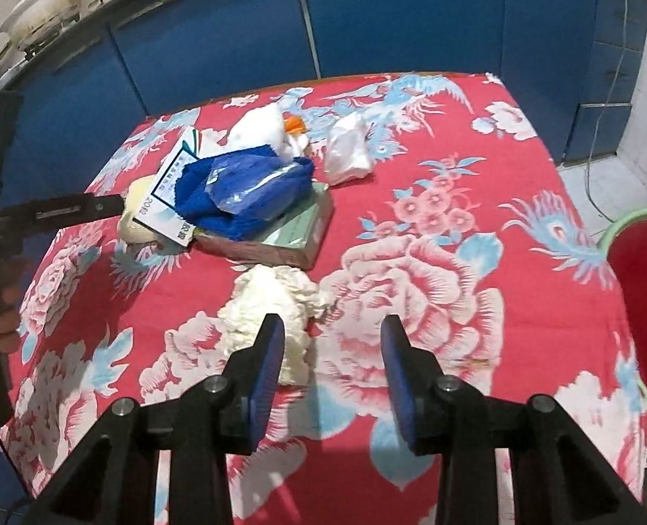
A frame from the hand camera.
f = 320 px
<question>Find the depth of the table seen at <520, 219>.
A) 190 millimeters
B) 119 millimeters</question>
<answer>A)</answer>
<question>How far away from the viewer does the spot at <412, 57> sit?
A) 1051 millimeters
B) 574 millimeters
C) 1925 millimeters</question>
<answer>B)</answer>
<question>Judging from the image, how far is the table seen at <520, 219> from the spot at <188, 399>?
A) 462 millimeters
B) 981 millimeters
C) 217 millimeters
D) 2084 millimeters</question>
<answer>C)</answer>
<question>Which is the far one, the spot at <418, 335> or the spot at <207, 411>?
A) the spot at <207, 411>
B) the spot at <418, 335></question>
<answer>B)</answer>
